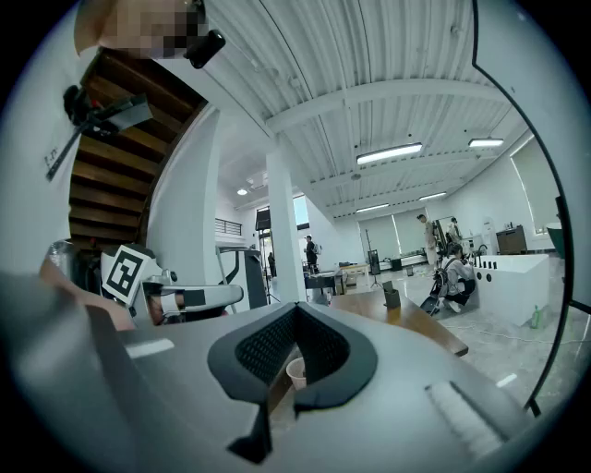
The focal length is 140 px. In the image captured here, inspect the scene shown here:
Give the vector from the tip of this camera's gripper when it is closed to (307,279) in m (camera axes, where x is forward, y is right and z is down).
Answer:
(1.835, 0.142, 0.606)

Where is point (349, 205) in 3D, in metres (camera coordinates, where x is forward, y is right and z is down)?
(4.639, 1.811, -0.986)

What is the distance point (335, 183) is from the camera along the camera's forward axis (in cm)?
298.4

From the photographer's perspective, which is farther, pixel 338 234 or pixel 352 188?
pixel 338 234

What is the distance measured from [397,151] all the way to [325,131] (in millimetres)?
1181

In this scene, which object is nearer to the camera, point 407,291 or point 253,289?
point 253,289

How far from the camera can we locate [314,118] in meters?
1.576

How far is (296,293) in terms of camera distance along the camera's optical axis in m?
1.388

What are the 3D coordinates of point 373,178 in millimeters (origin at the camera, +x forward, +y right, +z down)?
(3210, 1966, -1427)

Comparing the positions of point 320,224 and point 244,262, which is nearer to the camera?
point 244,262

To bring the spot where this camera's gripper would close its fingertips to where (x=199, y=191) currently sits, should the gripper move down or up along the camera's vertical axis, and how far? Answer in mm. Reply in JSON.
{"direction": "up", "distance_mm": 362}

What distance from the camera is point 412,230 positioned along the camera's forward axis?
4.191 meters

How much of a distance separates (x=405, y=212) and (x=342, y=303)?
5044mm

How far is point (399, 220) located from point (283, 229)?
483.8 cm

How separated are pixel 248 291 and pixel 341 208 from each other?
4.254 m

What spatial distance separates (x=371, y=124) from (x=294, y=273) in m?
2.360

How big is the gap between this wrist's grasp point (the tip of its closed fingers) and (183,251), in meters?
1.150

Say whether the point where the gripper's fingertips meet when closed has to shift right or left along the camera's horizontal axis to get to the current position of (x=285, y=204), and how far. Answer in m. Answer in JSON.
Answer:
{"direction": "left", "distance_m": 0.130}

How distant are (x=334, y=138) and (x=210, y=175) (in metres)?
1.960

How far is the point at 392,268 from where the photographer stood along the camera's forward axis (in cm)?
461.4

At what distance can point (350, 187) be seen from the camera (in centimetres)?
366.6

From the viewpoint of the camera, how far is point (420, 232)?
4.054m

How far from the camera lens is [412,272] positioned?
3524 mm

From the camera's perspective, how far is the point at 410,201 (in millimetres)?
4139

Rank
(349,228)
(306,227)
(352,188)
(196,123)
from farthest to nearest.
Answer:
(306,227) → (349,228) → (352,188) → (196,123)

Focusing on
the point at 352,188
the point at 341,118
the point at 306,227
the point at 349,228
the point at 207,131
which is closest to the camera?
the point at 207,131

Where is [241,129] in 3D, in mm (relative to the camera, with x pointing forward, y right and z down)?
(1308, -643, -1190)
